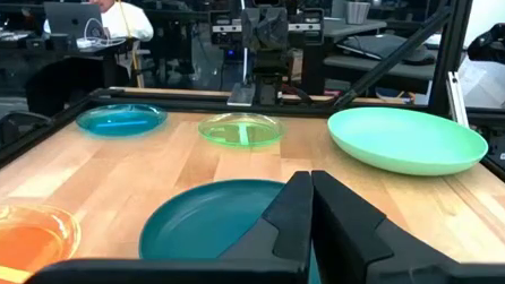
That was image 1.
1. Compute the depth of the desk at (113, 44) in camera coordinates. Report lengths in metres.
Approx. 2.14 meters
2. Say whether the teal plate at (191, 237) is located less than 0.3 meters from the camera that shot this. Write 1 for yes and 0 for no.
0
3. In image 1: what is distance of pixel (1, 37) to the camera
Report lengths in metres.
Approx. 1.99 meters
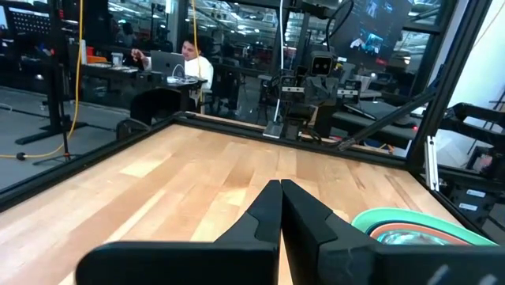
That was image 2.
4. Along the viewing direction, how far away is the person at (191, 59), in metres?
Approx. 2.38 meters
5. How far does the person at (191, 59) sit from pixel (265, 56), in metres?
Approx. 1.28 meters
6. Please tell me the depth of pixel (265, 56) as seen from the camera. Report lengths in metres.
Approx. 3.36 meters
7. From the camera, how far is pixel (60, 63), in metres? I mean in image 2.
Approx. 2.03 meters
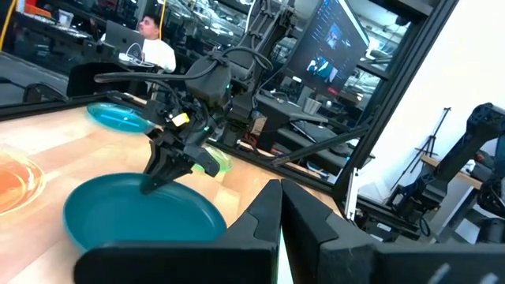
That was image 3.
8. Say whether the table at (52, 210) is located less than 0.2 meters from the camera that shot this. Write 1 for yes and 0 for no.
0
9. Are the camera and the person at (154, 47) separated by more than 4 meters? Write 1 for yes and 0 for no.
0
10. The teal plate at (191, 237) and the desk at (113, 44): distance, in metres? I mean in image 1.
Approx. 2.01 meters
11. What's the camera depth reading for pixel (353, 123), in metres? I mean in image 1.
Approx. 0.65 meters
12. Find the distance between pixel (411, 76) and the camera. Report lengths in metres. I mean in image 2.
Approx. 3.23 meters
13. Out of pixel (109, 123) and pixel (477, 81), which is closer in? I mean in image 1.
Pixel (109, 123)
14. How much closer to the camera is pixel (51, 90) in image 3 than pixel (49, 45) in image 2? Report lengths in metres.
1.43 meters
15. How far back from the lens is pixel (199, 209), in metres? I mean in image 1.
Approx. 0.42 meters
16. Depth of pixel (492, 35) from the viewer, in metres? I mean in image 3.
Approx. 2.76 meters
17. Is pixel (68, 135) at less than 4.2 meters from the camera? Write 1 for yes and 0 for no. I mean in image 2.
1
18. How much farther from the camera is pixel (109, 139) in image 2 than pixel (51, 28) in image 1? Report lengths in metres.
0.50 meters
